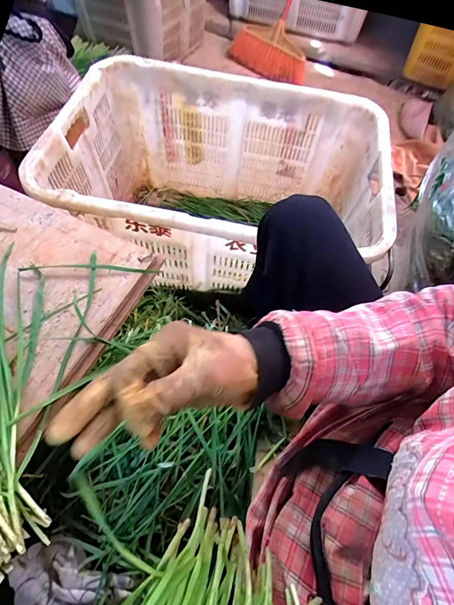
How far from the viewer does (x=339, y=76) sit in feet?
5.296

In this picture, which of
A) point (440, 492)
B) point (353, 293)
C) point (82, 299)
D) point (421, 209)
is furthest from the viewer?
point (421, 209)

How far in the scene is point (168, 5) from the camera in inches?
46.66

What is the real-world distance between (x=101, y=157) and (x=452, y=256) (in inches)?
31.12

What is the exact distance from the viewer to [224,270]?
0.703m

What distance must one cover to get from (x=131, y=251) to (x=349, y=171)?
2.131ft

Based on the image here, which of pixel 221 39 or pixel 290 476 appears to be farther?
pixel 221 39

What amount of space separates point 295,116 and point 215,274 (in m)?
0.445

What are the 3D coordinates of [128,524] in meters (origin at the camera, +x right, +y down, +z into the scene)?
(-0.142, 0.319, 0.487)

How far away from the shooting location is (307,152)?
90.6 centimetres

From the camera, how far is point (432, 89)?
143.9 cm

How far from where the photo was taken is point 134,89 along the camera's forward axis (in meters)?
0.821

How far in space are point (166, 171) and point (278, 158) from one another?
338mm

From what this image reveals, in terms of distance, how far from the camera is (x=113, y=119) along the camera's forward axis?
2.809ft

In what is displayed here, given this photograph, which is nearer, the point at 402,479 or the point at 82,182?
the point at 402,479

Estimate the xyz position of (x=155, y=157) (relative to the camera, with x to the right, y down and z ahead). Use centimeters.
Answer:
(-20.7, -42.2, 98.3)

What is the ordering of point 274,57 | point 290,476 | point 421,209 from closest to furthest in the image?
1. point 290,476
2. point 421,209
3. point 274,57

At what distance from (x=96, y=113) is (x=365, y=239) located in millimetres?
662

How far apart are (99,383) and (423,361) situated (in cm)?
26.8

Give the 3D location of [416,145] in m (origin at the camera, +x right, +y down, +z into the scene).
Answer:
(0.656, -0.545, 1.175)

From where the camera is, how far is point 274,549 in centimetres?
31.5

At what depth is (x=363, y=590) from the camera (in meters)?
0.256

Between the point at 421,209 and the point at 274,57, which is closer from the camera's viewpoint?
the point at 421,209
